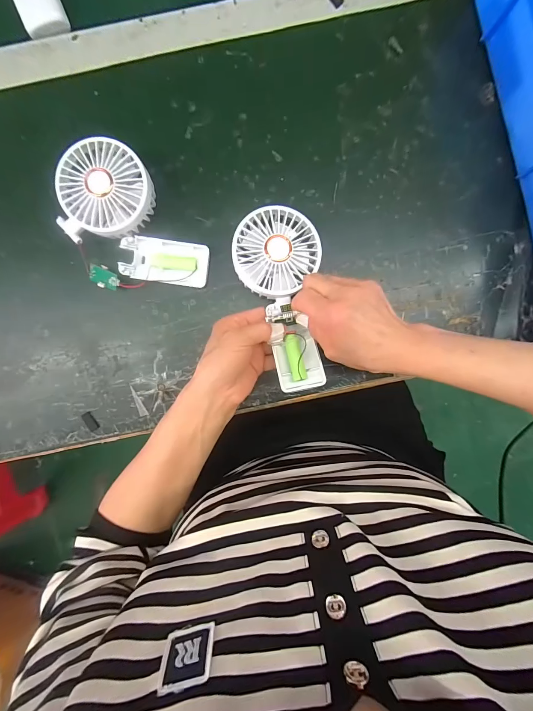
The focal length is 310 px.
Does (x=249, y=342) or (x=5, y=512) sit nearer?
(x=249, y=342)

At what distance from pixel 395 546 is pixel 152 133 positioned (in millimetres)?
443

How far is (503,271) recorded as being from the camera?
1.142 ft

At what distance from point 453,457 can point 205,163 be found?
122.4 centimetres

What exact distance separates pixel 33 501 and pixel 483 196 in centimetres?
140.0

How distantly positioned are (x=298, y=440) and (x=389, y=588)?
0.763ft

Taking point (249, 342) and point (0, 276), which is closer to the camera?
point (249, 342)

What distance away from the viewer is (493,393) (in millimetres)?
237

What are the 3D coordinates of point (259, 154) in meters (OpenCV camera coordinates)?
(-0.007, -0.222, 0.337)

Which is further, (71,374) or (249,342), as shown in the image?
(71,374)

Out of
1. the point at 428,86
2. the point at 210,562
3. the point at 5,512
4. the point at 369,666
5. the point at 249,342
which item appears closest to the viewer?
the point at 369,666

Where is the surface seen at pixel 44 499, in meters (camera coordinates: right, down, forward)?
(-0.767, 0.498, 1.058)

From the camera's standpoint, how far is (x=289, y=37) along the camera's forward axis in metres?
0.331

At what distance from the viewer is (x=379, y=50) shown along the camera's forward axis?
334mm

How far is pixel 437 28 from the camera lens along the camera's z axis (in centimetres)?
33.7

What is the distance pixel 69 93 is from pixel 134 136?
77 millimetres

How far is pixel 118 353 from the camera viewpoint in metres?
0.348

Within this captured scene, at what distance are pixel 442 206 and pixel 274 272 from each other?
214 mm

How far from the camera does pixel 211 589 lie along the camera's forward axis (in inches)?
7.78

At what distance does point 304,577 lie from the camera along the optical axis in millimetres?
194

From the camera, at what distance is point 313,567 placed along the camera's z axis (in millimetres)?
197

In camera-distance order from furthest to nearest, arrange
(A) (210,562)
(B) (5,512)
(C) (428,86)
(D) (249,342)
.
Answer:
(B) (5,512) > (C) (428,86) > (D) (249,342) > (A) (210,562)

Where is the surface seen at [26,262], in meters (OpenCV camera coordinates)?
(-0.267, -0.104, 0.341)
